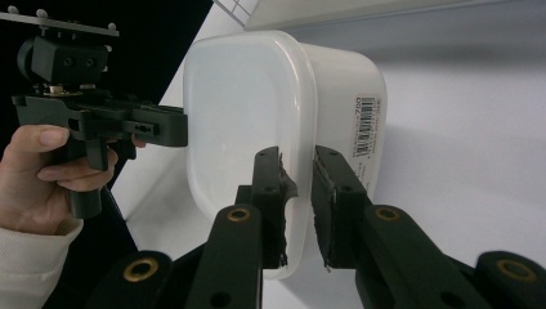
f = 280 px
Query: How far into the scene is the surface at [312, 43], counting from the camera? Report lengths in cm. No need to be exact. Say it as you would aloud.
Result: Twenty-seven centimetres
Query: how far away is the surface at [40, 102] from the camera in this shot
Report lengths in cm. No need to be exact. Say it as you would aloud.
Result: Nineteen centimetres
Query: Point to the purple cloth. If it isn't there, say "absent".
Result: absent
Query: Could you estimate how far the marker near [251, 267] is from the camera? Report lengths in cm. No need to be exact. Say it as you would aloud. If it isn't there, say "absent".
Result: absent
